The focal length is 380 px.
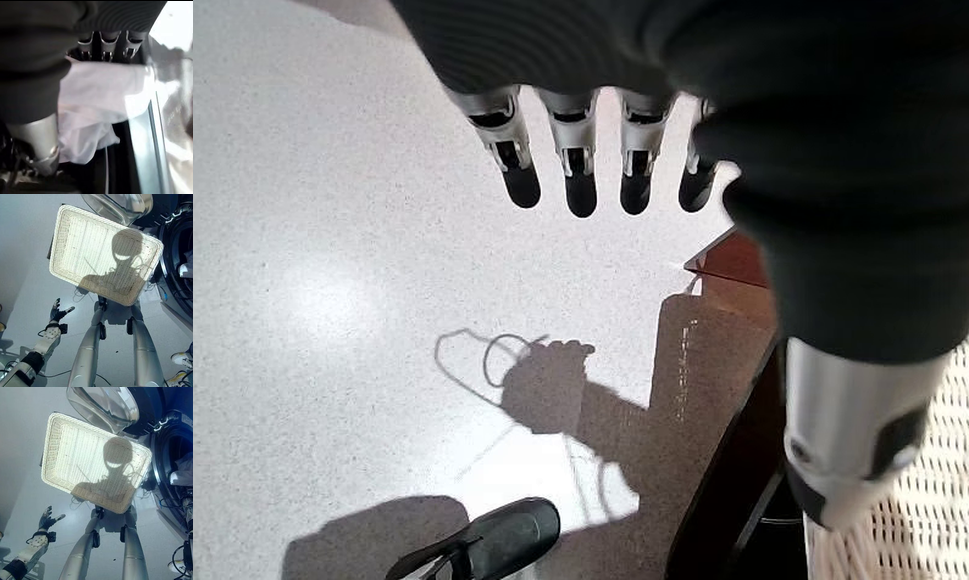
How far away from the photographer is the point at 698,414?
516 millimetres

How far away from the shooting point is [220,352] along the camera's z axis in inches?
18.11

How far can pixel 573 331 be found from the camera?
1.758 feet

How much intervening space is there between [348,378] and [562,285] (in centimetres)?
29.6

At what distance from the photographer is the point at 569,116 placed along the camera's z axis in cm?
14.6

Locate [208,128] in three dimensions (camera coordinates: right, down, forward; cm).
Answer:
(-54.0, -23.4, 57.2)

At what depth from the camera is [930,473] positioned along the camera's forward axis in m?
0.197

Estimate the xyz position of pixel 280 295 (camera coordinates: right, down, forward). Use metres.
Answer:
(-0.383, 0.009, 0.497)

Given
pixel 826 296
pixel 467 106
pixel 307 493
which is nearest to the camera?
pixel 826 296

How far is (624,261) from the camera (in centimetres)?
59.3

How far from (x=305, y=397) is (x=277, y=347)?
73 millimetres

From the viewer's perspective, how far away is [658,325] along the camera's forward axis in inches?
22.01

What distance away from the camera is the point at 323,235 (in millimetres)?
537

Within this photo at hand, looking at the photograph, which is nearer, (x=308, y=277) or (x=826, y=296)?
(x=826, y=296)

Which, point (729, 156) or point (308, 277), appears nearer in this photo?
point (729, 156)

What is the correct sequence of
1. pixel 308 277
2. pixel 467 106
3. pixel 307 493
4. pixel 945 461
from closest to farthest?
pixel 467 106 → pixel 945 461 → pixel 307 493 → pixel 308 277

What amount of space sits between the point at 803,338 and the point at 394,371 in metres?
0.504

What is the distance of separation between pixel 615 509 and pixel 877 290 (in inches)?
19.30

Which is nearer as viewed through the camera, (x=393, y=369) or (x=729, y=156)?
(x=729, y=156)

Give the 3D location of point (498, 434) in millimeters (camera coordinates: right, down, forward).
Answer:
(-104, 183, 473)

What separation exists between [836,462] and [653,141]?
0.444ft

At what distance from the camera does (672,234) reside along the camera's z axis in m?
0.629

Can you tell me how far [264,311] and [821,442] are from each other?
0.605 metres
